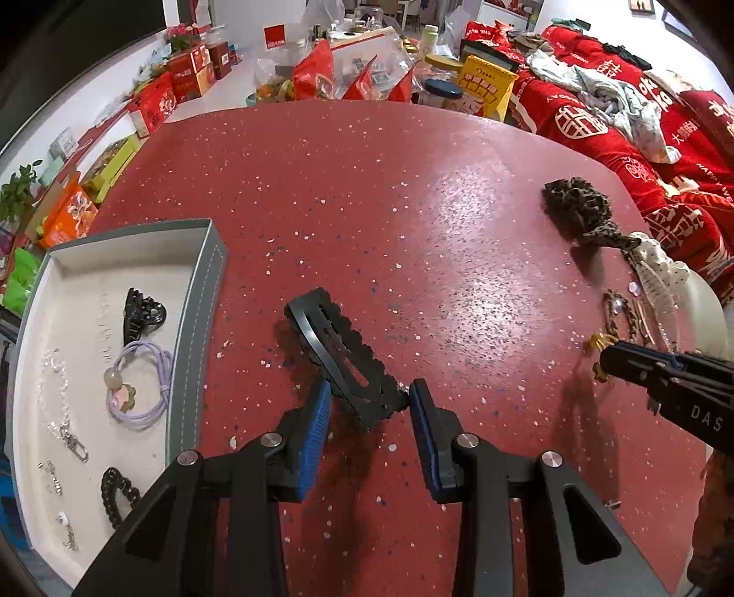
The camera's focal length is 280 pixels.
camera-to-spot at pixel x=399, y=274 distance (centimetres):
17.8
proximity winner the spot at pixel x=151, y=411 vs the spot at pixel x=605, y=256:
spot at pixel x=151, y=411
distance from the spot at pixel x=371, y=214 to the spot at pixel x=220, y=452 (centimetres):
18.4
